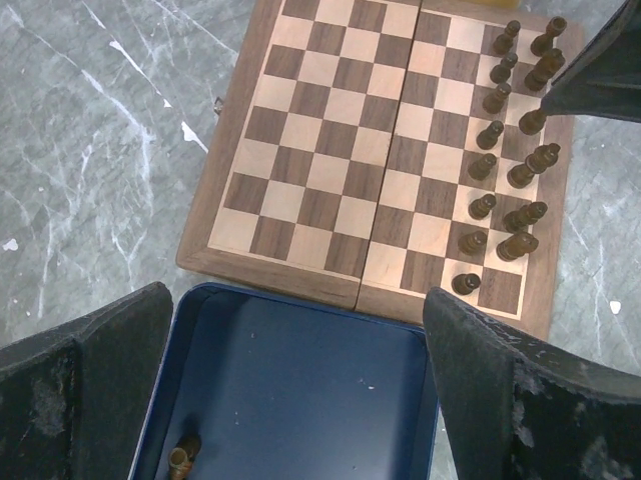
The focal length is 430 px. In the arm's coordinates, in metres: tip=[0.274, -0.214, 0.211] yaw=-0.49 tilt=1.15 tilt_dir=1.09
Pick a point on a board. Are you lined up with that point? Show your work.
Board: at (328, 219)
Spot straight below the gripper: (309, 330)
Offset right in the picture ≈ 0.014 m
Offset up in the picture ≈ 0.084 m
Picture right, in the arm's axes = (cos(yaw), sin(yaw)) = (cos(-0.49), sin(-0.49)) = (0.882, -0.471)
Picture up, in the arm's axes = (-sin(yaw), cos(yaw)) = (0.471, 0.882)
Move = offset right × picture right + offset up × picture up = 0.014 × (0.882, -0.471) + 0.084 × (0.471, 0.882) = (0.052, 0.067) m
Goal = tip + move = (0.274, -0.214) + (0.052, 0.067) = (0.326, -0.147) m
Length of the move = √(0.052² + 0.067²) = 0.085 m
Lined up (within 0.02 m)? 0.085 ≥ 0.02, so no
